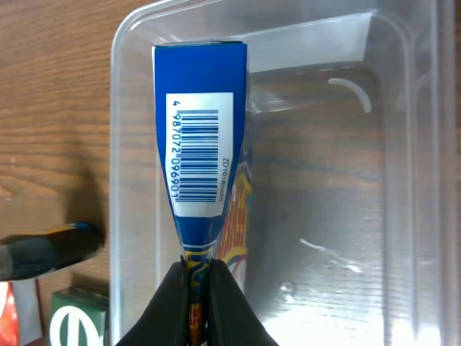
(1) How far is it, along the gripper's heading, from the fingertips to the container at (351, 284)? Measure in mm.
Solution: 75 mm more.
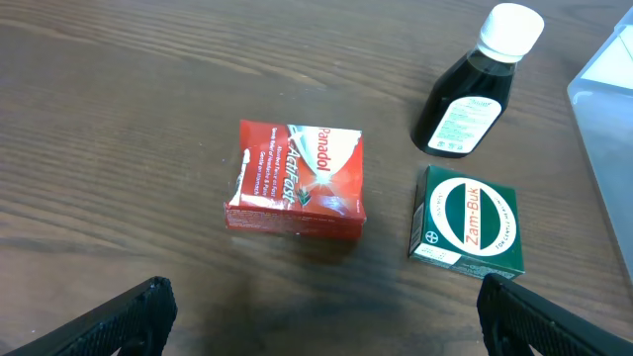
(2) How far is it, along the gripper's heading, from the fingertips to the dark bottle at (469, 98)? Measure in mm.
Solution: 142 mm more.
